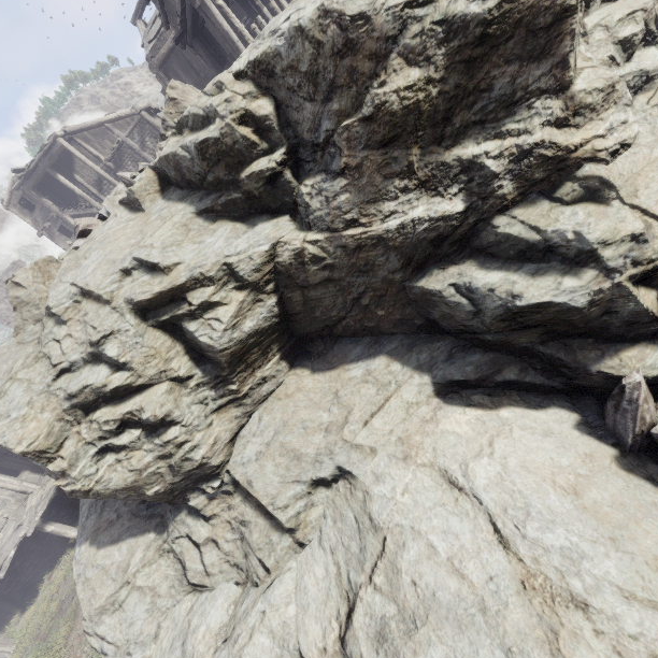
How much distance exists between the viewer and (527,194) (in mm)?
4072

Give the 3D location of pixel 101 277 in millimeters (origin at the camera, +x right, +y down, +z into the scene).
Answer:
(-3512, -789, 5315)

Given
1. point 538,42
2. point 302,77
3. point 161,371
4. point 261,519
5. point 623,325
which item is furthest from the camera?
point 261,519

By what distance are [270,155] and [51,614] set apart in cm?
1939

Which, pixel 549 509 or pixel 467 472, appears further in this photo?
pixel 467 472

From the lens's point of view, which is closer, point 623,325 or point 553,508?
point 553,508

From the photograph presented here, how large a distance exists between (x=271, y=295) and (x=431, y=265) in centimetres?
244

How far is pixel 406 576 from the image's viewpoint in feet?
12.8

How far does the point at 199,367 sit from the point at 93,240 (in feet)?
9.80

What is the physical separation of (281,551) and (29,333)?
5.67 meters

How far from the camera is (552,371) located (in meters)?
4.62

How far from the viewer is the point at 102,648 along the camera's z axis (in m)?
6.62

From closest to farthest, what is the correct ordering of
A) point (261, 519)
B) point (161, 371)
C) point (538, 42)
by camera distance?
point (538, 42)
point (161, 371)
point (261, 519)

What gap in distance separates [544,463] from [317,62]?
545cm

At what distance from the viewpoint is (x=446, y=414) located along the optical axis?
5.05 metres

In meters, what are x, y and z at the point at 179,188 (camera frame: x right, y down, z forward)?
(-2.54, -2.37, 5.81)

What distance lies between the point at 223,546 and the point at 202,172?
20.9ft

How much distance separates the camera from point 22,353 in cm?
587

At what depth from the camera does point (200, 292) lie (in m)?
5.06

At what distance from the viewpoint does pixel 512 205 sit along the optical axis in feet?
13.6

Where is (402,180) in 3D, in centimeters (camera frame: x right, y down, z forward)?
(90, -182, 421)

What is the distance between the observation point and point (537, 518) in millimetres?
3597

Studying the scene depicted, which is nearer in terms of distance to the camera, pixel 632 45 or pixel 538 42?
pixel 538 42
